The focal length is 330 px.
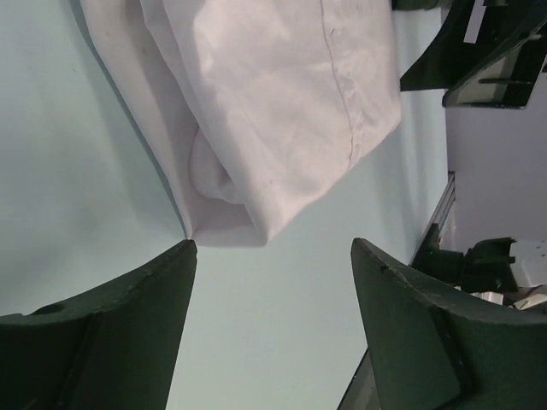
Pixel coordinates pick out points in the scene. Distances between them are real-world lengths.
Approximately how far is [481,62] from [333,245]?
0.21m

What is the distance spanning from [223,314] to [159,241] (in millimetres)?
73

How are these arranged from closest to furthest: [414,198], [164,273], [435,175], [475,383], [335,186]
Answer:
[475,383] → [164,273] → [335,186] → [414,198] → [435,175]

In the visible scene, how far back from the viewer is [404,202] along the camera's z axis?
53.0 cm

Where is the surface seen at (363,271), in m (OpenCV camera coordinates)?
(0.035, 0.027, 0.130)

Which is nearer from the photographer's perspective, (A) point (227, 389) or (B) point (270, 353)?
(A) point (227, 389)

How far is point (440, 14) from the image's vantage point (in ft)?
2.11

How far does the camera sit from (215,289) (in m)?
0.22

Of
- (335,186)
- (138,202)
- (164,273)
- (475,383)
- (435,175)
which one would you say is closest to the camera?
(475,383)

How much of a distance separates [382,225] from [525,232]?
0.57 metres

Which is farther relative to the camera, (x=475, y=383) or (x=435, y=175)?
(x=435, y=175)

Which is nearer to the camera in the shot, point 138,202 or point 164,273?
point 164,273

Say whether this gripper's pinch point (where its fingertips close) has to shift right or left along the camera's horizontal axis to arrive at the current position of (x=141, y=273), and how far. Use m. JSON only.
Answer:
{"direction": "left", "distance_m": 0.038}

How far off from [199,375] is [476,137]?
2.569 ft

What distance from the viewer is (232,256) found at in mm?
226

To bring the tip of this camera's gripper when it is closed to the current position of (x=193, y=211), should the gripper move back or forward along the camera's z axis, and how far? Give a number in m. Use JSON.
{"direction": "forward", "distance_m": 0.046}

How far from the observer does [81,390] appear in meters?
0.07

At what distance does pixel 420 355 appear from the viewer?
0.263 feet

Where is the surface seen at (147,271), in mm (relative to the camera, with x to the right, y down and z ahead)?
(-39, 22, 105)

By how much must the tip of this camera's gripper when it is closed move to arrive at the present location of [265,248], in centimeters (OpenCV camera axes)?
(-0.4, 1.7, 10.4)

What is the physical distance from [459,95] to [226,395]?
0.31 metres

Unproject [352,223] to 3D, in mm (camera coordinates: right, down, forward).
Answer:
(88, 23, 372)

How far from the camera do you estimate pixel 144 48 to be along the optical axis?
0.17m

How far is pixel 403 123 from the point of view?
50.3 centimetres

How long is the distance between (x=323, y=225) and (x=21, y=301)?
0.784 feet

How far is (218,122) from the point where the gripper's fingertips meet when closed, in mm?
62

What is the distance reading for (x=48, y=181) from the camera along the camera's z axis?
0.14 meters
